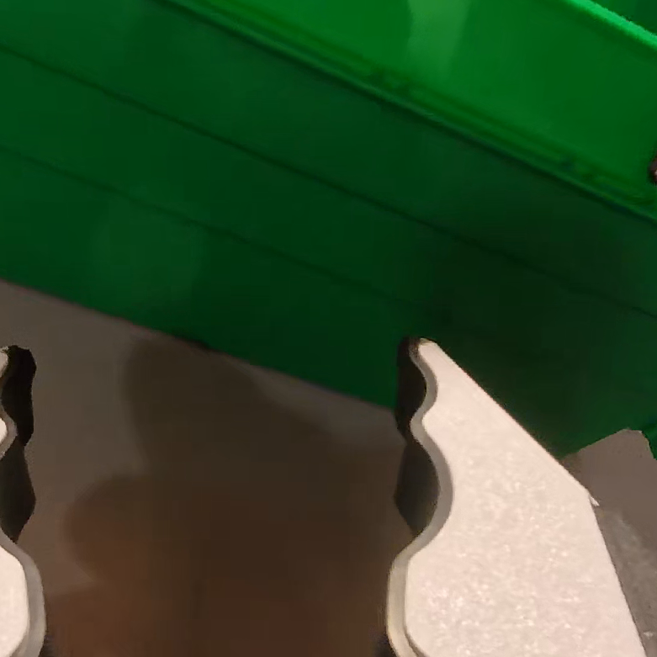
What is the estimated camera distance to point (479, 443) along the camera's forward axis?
4.11 inches

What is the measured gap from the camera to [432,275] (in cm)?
18.0

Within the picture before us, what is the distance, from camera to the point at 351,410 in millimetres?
228

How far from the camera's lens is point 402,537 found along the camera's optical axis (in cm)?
20.7

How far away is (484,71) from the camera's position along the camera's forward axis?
0.460 ft

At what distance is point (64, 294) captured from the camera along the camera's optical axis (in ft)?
0.63

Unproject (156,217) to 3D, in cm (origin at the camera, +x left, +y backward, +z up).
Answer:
(4.4, -16.9, 2.6)

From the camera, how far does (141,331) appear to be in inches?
8.10

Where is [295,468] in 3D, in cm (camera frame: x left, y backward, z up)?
(1.2, -20.3, -4.4)

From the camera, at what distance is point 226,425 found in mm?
200

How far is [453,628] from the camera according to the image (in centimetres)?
7.3
